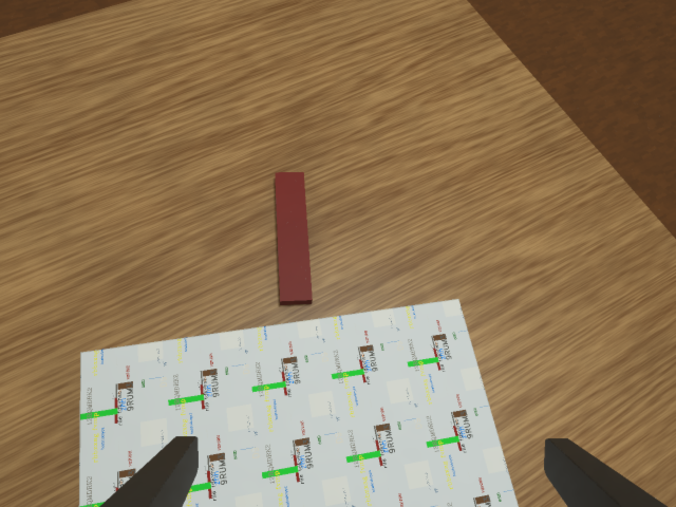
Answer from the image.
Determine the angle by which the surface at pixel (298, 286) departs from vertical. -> 90°
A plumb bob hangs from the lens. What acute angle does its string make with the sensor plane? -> 64°
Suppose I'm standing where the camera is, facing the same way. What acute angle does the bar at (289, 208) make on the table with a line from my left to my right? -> 85°
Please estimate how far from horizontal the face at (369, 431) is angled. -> 0°
